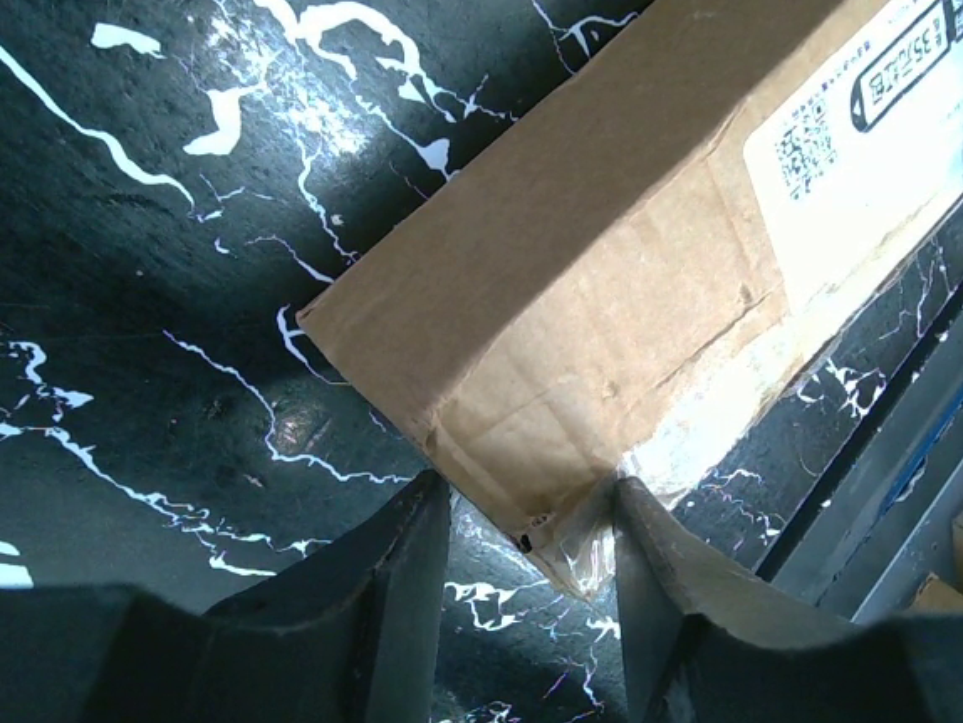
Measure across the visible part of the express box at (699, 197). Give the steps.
Actual span ≈ 8.8 cm
Opposite edges: (574, 77), (837, 330)
Apparent span = sqrt((837 - 574)^2 + (330 - 77)^2) = 365 px
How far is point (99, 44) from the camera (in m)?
0.12
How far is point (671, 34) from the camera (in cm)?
14.6
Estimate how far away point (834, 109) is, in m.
0.13
